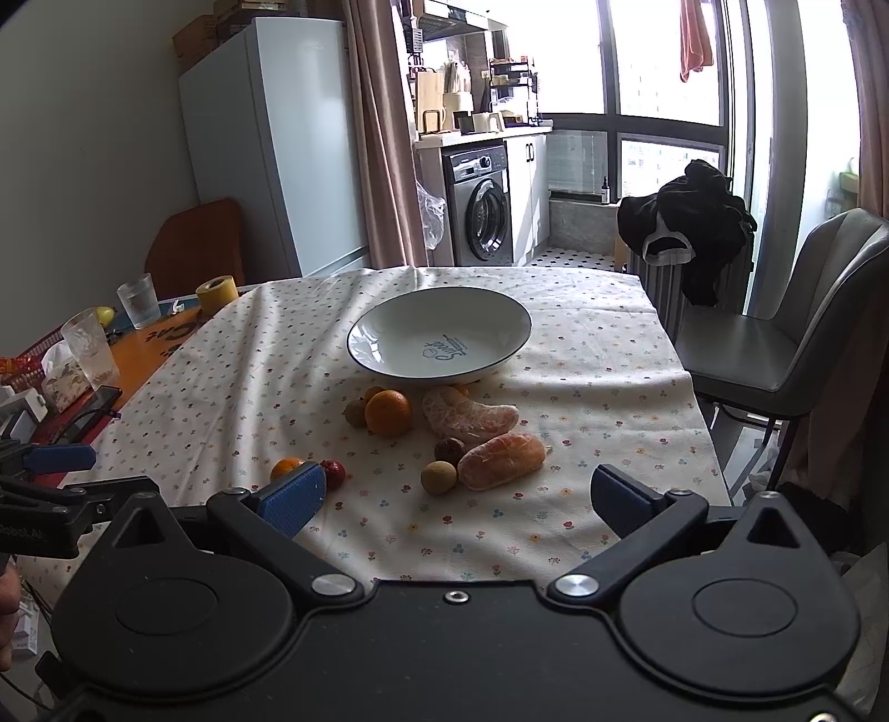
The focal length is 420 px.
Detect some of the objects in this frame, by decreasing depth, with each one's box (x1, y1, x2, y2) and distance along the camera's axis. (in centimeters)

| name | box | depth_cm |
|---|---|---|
| black washing machine | [442, 144, 513, 266] | 191.6 |
| black jacket | [618, 160, 757, 306] | 103.2 |
| gray refrigerator | [180, 17, 371, 283] | 93.4 |
| clear plastic cup | [117, 273, 161, 329] | 67.5 |
| yellow tape roll | [196, 276, 238, 317] | 66.9 |
| white oval plate | [347, 286, 532, 384] | 50.8 |
| brown longan fruit | [343, 399, 367, 428] | 38.4 |
| peeled pomelo segment | [422, 387, 519, 446] | 36.5 |
| orange fruit | [365, 390, 412, 438] | 36.0 |
| red fruit | [320, 460, 347, 492] | 32.4 |
| peeled pomelo segment | [458, 433, 547, 492] | 32.0 |
| brown longan fruit | [421, 461, 457, 496] | 31.0 |
| orange fruit | [269, 458, 304, 481] | 30.5 |

